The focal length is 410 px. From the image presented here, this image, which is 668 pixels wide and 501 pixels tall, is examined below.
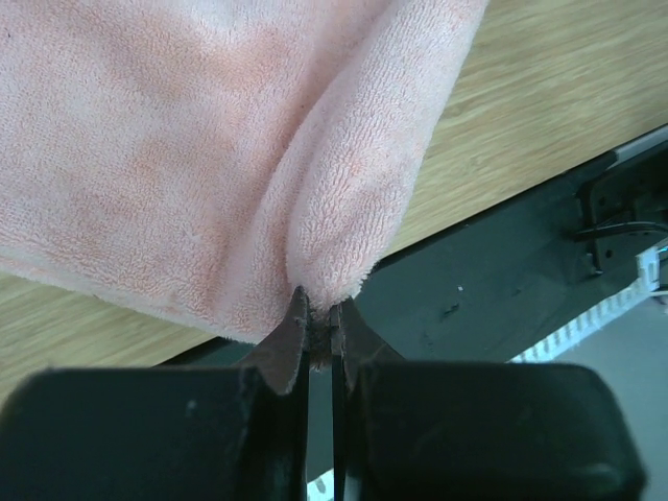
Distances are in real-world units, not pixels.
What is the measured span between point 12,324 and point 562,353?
34.2cm

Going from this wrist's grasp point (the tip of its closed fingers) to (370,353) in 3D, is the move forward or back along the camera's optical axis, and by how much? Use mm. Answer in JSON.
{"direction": "back", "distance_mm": 60}

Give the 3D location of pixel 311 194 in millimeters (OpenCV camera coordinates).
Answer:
(-9, -21, 151)

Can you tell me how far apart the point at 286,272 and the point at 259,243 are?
0.058 feet

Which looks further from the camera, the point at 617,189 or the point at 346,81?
the point at 617,189

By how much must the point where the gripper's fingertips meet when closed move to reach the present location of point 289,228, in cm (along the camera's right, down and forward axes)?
(-1.4, -2.8, 0.7)

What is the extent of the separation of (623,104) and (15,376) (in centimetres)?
39.5

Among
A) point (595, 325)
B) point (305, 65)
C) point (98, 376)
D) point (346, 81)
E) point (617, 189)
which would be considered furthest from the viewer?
point (595, 325)

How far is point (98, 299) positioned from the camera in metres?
0.19

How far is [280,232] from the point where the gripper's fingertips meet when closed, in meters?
0.03

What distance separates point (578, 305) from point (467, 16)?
0.23 metres

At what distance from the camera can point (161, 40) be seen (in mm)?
166

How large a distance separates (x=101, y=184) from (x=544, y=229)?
263 millimetres

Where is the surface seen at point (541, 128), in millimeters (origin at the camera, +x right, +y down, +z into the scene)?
(133, -80, 262)

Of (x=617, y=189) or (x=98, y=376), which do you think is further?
(x=617, y=189)

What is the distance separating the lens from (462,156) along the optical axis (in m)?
0.24

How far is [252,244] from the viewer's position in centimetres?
16.7

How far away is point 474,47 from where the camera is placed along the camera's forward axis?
0.766ft

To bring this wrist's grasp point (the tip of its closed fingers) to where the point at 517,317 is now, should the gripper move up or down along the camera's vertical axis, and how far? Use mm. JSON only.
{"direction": "down", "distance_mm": 27}

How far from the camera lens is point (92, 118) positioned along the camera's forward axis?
16.7 centimetres

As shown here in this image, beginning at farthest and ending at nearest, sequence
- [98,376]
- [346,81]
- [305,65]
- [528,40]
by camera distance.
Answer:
[528,40] → [305,65] → [346,81] → [98,376]

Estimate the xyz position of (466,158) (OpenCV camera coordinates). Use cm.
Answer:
(7.9, -5.7, 24.6)

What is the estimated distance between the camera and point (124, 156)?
172 millimetres

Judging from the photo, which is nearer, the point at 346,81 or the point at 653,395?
the point at 346,81

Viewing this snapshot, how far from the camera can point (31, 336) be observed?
18.0cm

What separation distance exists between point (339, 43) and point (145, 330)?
0.536 feet

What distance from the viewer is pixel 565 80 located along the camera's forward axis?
0.860ft
